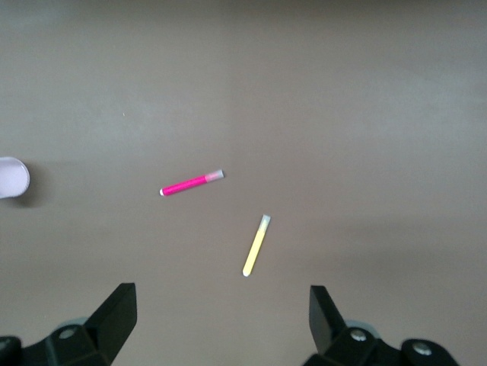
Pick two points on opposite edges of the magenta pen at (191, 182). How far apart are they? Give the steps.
Actual span ≈ 13.6 cm
Endpoints: (160, 193), (223, 173)
Apparent span = √((223 - 160)² + (193 - 173)²) = 66 px
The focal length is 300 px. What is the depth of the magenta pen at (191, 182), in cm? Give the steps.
Depth = focal length × actual span / apparent span = 300 × 13.6 / 66 = 61.8 cm
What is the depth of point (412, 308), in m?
0.61
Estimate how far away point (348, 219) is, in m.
0.60
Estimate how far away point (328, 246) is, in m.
0.61
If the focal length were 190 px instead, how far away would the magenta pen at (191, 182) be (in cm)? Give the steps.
Depth = focal length × actual span / apparent span = 190 × 13.6 / 66 = 39.2 cm
